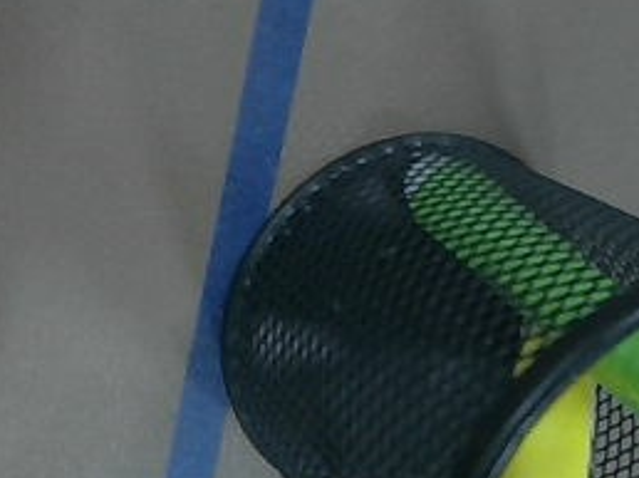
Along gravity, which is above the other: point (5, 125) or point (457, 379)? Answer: Point (457, 379)
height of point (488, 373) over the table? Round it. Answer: Approximately 6 cm
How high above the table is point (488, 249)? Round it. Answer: Approximately 5 cm
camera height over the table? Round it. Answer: Approximately 20 cm
